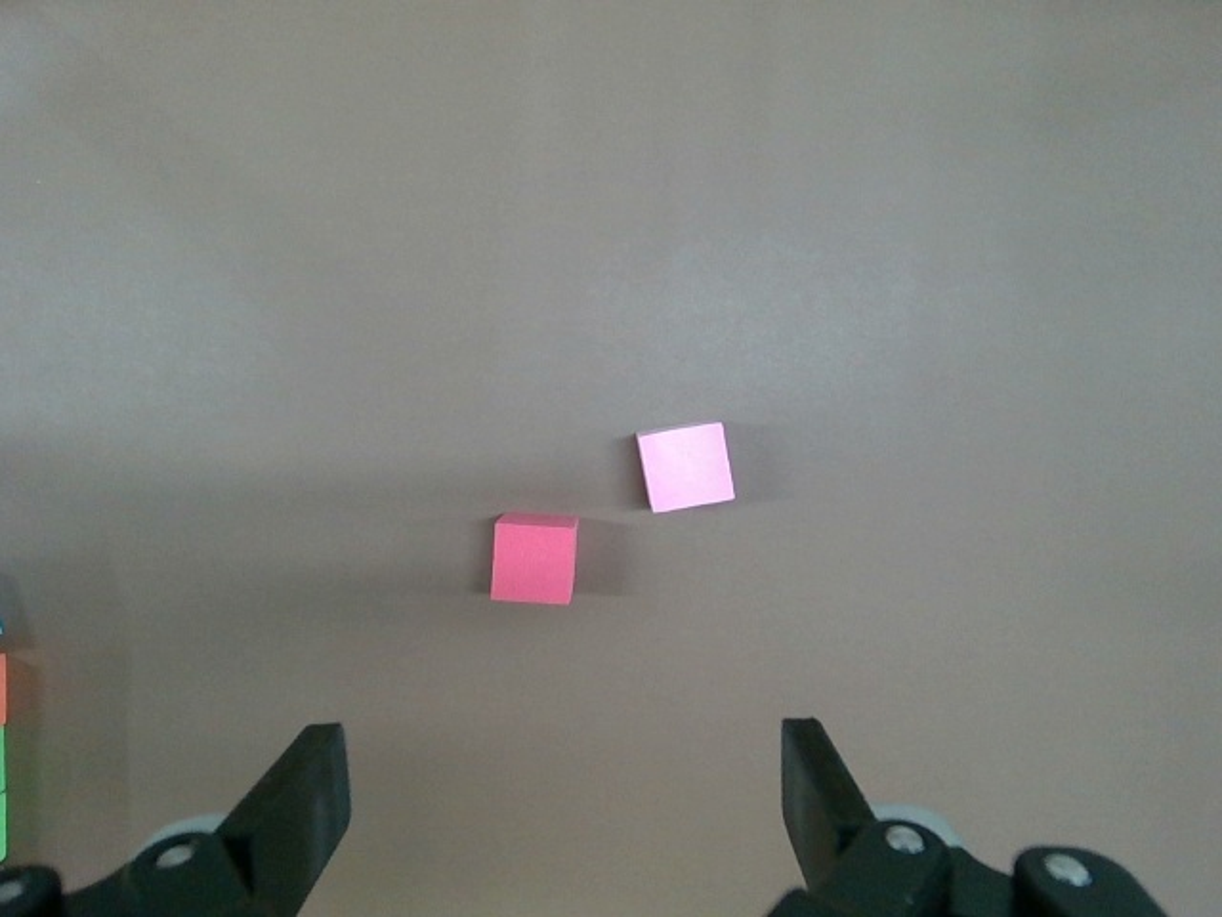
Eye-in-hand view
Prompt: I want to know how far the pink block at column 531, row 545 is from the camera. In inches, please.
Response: 22.0 in

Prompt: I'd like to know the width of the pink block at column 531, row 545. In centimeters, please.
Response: 6.2 cm

